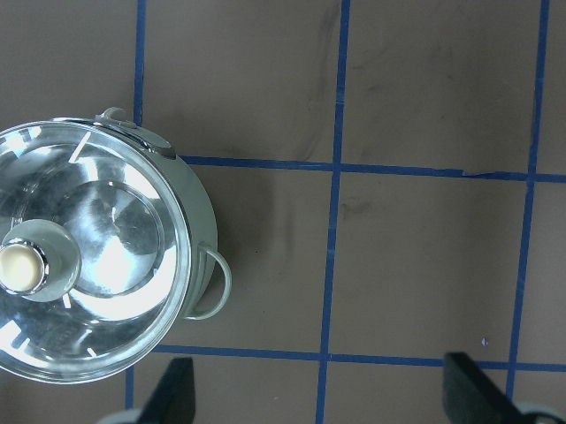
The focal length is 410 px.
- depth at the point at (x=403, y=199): 490 mm
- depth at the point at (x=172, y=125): 486 mm
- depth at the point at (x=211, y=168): 489 mm
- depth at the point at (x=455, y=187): 488 mm
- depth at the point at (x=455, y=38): 474 mm
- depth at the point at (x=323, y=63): 478 mm
